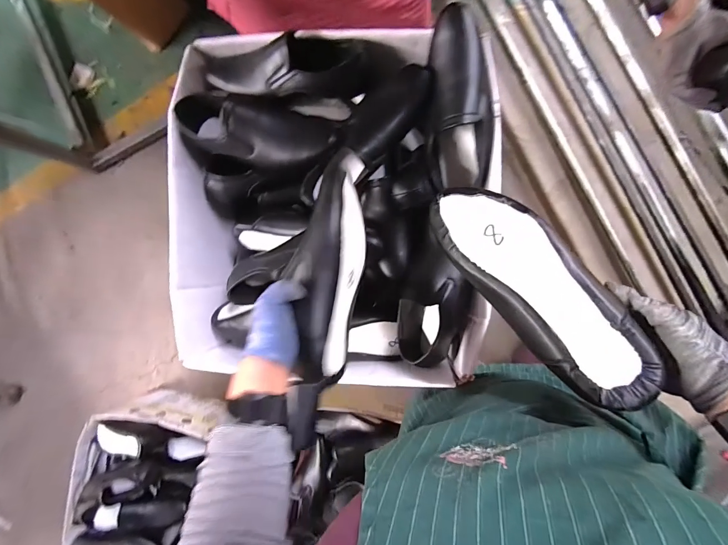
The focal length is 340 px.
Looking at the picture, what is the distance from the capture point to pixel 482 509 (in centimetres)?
19.2

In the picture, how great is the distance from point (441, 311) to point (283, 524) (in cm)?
36.6

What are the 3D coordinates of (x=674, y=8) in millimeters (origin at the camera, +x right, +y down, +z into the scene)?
(439, -373, 475)

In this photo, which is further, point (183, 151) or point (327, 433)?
point (327, 433)

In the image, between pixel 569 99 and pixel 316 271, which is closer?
pixel 316 271

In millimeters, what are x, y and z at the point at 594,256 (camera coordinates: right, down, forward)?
(824, -56, 1199)

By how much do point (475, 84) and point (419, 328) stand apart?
0.422 m

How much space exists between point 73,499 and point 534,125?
2.001 m

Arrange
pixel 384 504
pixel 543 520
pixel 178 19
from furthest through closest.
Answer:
pixel 178 19, pixel 384 504, pixel 543 520

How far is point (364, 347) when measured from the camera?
0.644m

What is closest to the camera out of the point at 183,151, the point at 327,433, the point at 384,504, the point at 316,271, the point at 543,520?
the point at 543,520

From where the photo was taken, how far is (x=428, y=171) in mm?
566

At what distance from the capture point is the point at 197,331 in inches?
26.31

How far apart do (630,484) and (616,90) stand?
127.9 cm

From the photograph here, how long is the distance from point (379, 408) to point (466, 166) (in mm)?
705

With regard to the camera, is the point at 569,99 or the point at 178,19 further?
the point at 178,19

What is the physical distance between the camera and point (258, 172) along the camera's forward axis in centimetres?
62.5

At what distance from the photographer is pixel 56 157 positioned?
52.62 inches

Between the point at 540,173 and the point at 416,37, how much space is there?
2.907ft

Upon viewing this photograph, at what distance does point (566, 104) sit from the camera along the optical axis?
1.155 m

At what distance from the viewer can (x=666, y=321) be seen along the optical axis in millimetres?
305

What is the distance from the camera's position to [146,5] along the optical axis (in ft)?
4.333

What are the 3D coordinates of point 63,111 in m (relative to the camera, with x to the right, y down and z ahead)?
(-1.246, -0.667, 1.394)
